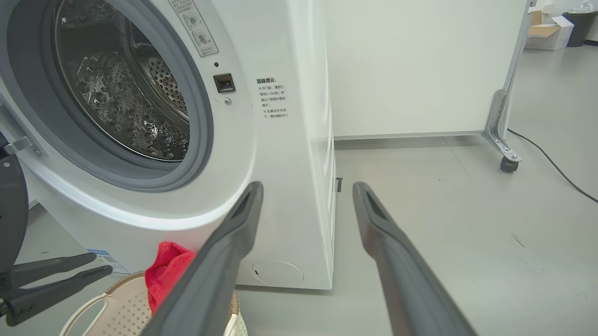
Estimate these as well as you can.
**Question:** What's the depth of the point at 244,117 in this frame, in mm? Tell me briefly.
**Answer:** I'd say 300mm.

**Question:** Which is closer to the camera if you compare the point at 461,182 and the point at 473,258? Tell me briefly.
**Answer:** The point at 473,258, it seems.

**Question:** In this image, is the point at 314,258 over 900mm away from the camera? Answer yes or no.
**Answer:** no

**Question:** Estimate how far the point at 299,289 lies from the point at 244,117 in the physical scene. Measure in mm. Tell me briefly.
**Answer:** 430mm or so.

